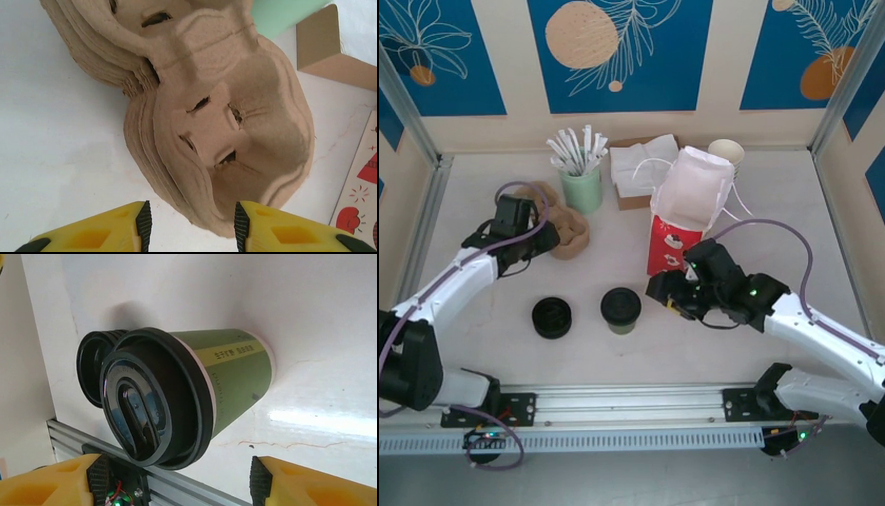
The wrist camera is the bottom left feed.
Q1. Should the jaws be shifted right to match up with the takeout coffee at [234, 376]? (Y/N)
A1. Y

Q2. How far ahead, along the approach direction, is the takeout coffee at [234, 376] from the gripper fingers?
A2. 81 mm

